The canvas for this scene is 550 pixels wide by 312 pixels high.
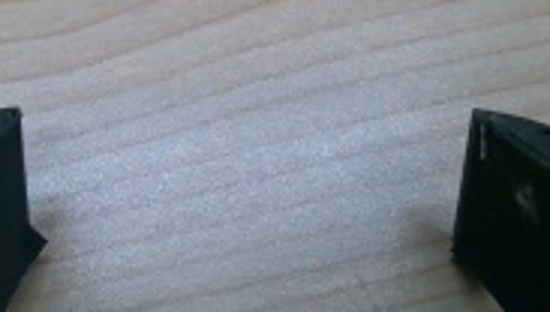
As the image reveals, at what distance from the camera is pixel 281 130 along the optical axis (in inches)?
4.63

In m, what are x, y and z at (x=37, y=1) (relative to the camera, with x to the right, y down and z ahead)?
(-0.047, -0.031, 0.123)

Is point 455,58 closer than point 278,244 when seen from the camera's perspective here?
No

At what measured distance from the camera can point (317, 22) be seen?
12.9 centimetres

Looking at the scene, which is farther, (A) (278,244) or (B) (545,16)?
(B) (545,16)

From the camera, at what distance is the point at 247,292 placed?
104 millimetres

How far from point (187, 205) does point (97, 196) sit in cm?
1.5

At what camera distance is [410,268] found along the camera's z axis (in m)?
0.110

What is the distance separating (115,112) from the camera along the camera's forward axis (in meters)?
0.115

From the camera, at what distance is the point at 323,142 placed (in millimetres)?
118

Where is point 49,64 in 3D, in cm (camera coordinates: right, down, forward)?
(-4.2, -1.7, 11.7)

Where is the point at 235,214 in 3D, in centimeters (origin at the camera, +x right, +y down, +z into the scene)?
(-0.7, 1.0, 11.0)

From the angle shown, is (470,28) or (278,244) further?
(470,28)

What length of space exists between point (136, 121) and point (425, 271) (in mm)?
54

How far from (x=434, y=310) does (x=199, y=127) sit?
0.158ft

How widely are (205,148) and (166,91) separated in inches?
0.53

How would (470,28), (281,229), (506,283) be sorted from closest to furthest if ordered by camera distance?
(506,283), (281,229), (470,28)

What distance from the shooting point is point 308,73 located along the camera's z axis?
12.4cm

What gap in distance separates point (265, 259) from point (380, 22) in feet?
0.176

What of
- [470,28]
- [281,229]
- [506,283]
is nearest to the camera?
[506,283]

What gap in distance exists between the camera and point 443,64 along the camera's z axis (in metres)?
0.128

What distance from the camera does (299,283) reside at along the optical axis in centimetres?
10.6

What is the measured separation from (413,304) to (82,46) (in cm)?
7.4
